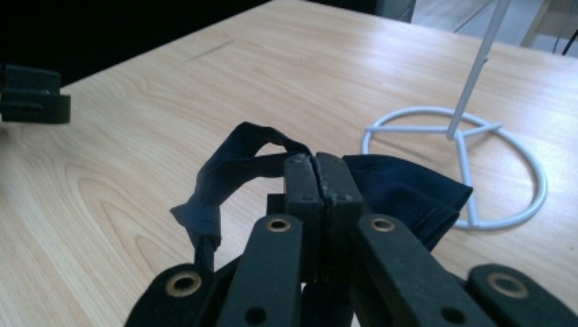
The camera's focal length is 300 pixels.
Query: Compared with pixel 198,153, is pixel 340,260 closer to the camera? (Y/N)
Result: Y
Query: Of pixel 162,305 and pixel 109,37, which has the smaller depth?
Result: Pixel 162,305
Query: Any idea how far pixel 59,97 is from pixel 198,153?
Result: 10.9 centimeters
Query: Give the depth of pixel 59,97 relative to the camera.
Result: 22.1 centimeters
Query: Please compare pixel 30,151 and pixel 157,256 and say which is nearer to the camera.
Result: Pixel 157,256
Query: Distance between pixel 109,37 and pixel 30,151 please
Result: 60.8 centimeters
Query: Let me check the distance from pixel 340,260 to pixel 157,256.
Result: 15.3 centimeters
